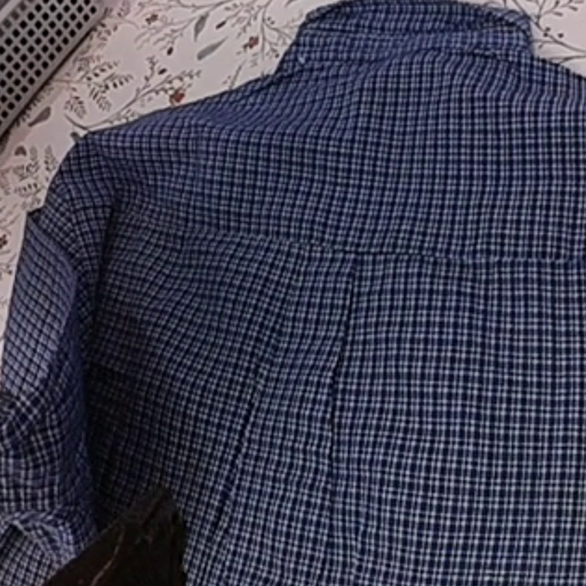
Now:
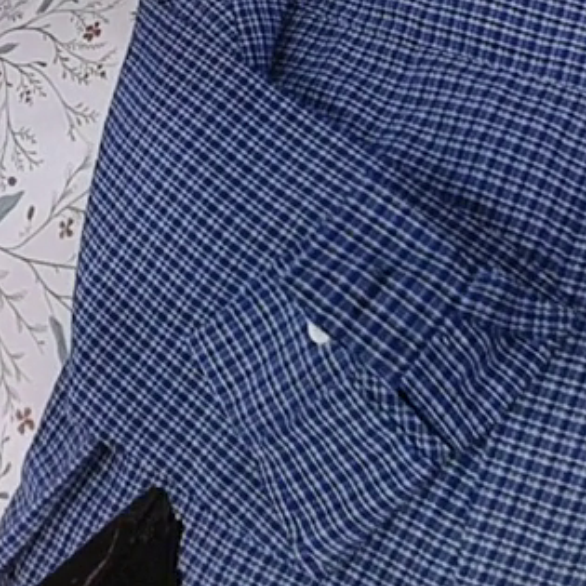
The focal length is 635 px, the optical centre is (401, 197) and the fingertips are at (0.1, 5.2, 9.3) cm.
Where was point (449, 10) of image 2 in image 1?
[201, 200]
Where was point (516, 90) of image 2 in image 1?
[241, 248]
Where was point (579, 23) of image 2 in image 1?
[277, 193]
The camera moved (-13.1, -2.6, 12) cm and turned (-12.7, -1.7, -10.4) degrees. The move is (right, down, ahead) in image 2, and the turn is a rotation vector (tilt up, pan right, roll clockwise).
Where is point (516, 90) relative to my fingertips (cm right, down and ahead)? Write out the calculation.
Same point in image 1: (241, 248)
Lens distortion: small
With the camera's turn undone = (241, 248) rotated by (12.7, 1.7, 10.4) degrees = (265, 79)
Parallax in x = 265 - 516 = -251 px
Pixels from centre = 265 - 401 = -136 px
Depth = (focal length × move right - pixels from centre × move ahead) / parallax = (635 × (-13.1) - (-136) × 12) / (-251) = (-8318.5 - (-1632)) / (-251) = -6686.5 / (-251) = 26.6 cm
Right of the camera = (x - centre x) × depth / focal length = (516 - 401) × 26.6 / 635 = 4.8 cm
Down from the camera = (y - centre y) × depth / focal length = (90 - 197) × 26.6 / 635 = -4.5 cm
From the fingertips = (right, down, depth) - fingertips = (4.8, -4.5, 26.6) - (0.1, 5.2, 9.3) = (4.7, -9.7, 17.3) cm
Would the fingertips close on that exact spot? no
